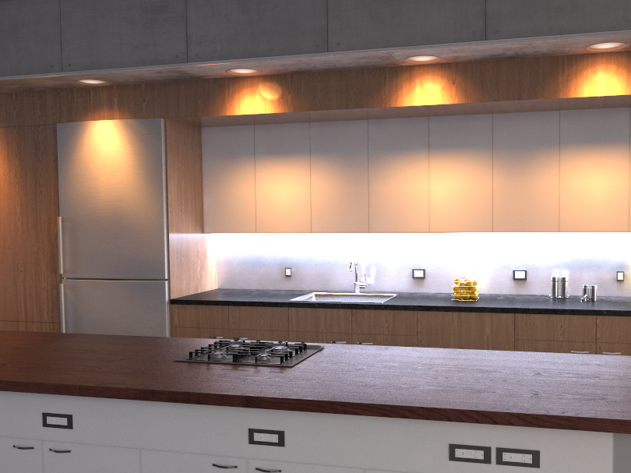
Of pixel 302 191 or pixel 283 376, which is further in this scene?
pixel 302 191

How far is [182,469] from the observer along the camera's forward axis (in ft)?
9.99

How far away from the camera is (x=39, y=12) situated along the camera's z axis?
16.9ft

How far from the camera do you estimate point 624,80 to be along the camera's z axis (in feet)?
14.2

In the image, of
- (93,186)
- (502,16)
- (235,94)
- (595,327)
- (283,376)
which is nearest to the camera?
(283,376)

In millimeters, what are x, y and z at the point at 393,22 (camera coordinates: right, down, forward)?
(488, -1335, 4306)

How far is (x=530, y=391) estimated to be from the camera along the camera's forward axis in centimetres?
273

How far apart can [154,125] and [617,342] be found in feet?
12.1

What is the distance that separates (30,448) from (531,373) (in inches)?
92.1

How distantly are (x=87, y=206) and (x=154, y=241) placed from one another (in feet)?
2.11

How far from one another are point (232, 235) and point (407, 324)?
6.51 ft

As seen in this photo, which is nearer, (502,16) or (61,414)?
(61,414)

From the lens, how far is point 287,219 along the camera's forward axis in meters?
5.70

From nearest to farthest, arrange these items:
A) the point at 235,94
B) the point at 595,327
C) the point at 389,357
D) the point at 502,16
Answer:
the point at 389,357
the point at 502,16
the point at 595,327
the point at 235,94

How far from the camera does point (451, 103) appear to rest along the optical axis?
4.69 m

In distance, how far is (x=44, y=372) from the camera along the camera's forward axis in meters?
3.32

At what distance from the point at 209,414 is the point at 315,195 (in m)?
2.88

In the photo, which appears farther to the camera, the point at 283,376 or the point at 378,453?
the point at 283,376

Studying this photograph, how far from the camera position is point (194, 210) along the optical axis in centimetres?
581

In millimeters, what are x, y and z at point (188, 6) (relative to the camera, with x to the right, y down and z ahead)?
(-851, -1551, 4769)

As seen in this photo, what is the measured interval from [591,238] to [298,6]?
9.01 ft

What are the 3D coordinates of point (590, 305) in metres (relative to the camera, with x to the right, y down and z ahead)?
(1.90, 0.47, 4.64)

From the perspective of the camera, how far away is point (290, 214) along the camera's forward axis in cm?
569
